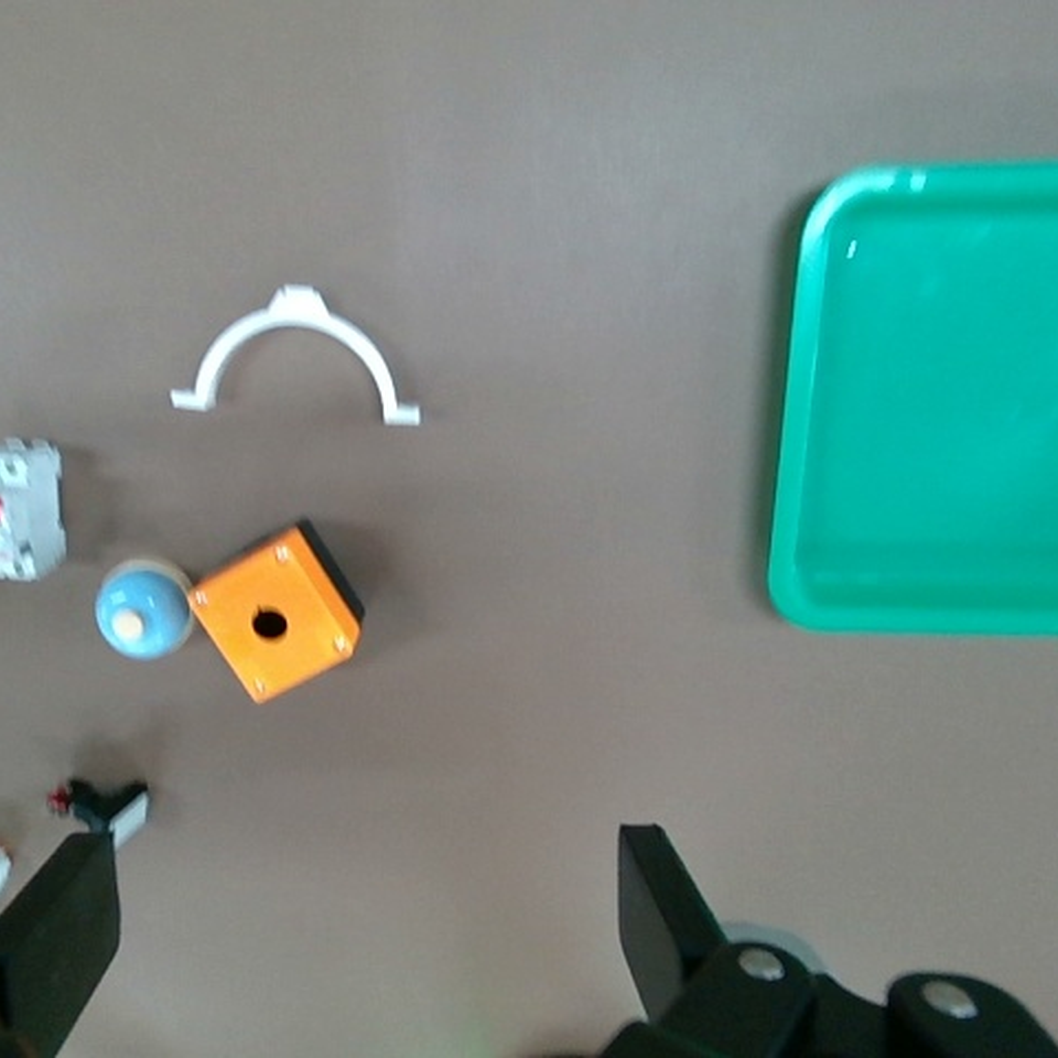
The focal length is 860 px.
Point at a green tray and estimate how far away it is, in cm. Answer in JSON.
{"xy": [970, 397], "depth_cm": 49.8}
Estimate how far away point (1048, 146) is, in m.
0.46
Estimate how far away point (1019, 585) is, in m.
0.52
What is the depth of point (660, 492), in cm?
53.0
